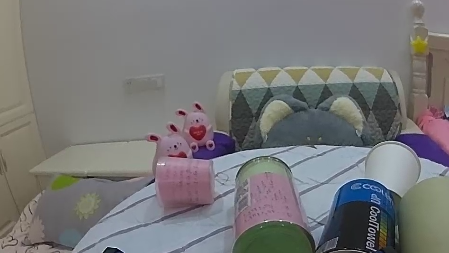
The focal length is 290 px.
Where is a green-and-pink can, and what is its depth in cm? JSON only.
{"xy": [271, 219], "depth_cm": 21.8}
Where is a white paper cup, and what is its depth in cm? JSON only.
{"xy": [392, 166], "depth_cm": 29.2}
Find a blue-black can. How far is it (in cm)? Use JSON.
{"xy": [354, 242], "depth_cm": 18.7}
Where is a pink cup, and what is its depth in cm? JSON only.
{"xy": [185, 183], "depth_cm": 34.2}
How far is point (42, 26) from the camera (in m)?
1.315
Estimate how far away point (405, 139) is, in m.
0.912
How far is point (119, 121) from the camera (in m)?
1.473
